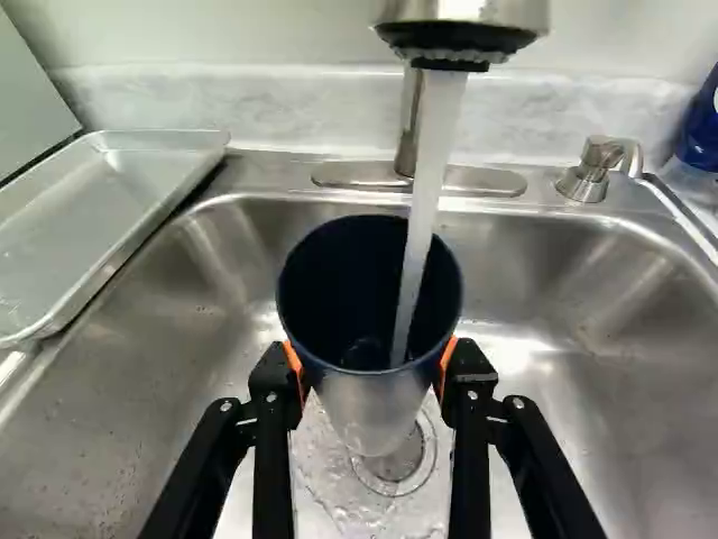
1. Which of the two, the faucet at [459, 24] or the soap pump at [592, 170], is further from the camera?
I think the soap pump.
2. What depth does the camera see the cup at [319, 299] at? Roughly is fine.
The depth is 15 centimetres.
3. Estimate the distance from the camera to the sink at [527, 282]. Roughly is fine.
Roughly 35 centimetres from the viewpoint.
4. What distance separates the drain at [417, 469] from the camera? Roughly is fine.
Roughly 32 centimetres from the viewpoint.
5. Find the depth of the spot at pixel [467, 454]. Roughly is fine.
About 10 centimetres.
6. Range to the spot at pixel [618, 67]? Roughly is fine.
30 centimetres from the camera.
